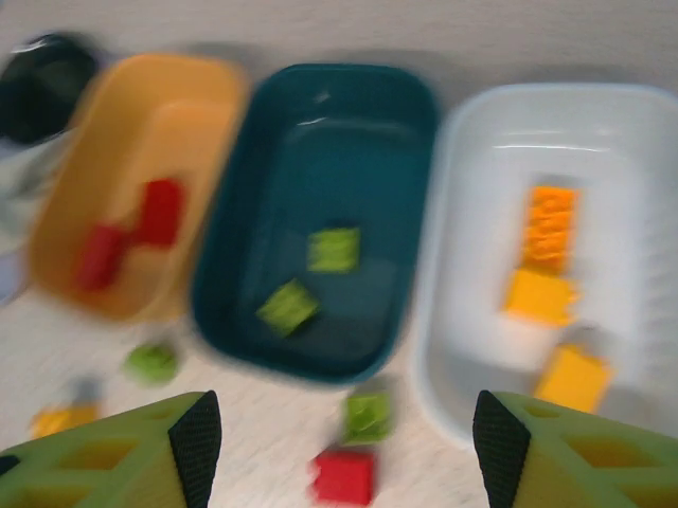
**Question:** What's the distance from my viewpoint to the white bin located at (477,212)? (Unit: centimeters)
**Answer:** 33.4 cm.

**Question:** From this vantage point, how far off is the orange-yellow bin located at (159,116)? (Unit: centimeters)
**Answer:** 43.7 cm.

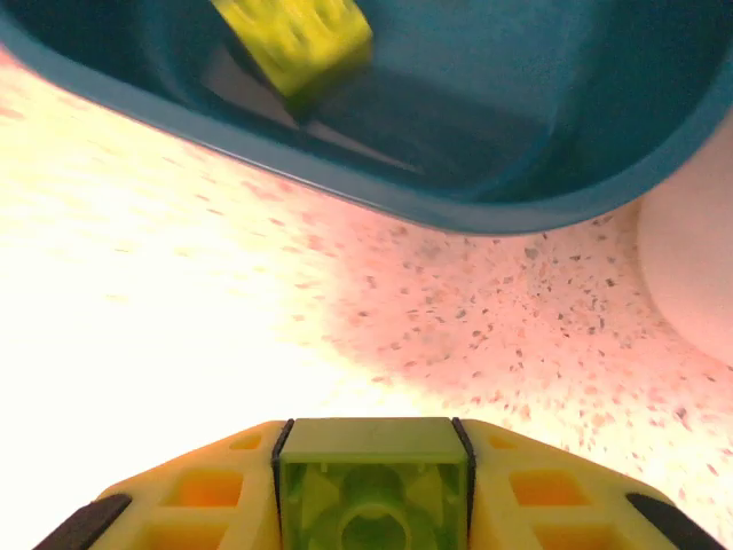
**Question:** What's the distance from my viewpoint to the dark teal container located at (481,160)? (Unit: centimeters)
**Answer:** 14.2 cm.

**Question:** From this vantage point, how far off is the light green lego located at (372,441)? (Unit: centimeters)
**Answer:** 7.7 cm.

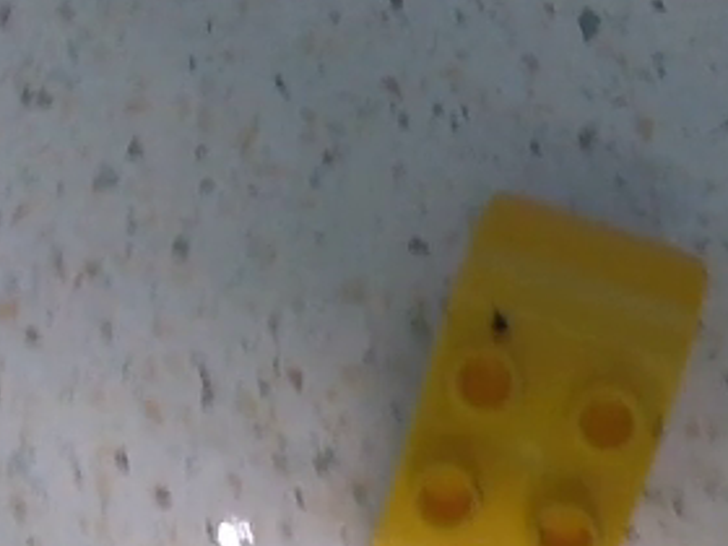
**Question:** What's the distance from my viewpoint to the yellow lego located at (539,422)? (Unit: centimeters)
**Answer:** 12.7 cm.

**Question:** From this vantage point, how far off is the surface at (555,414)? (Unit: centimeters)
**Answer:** 12.7 cm.

